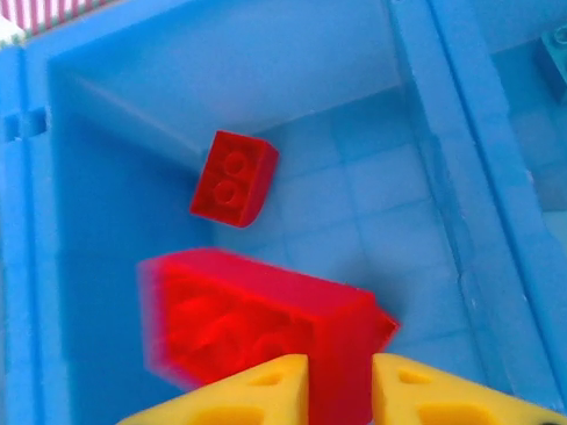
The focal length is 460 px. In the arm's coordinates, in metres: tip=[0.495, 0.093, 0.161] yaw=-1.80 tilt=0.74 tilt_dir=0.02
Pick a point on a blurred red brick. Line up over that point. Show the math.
Blurred red brick: at (263, 333)
Spot straight below the gripper: (344, 375)
Offset right in the image ≈ -0.019 m
Offset up in the image ≈ 0.009 m
Image right, in the arm's axes = (cos(yaw), sin(yaw)) = (cos(-1.80), sin(-1.80)) = (-0.227, -0.974)
Image up, in the arm's axes = (-sin(yaw), cos(yaw)) = (0.974, -0.227)
Move = offset right × image right + offset up × image up = -0.019 × (-0.227, -0.974) + 0.009 × (0.974, -0.227) = (0.013, 0.016) m
Goal = tip + move = (0.495, 0.093) + (0.013, 0.016) = (0.508, 0.109) m
Length of the move = √(0.013² + 0.016²) = 0.021 m
Lined up already (within 0.02 m)? 0.021 ≥ 0.02, so no
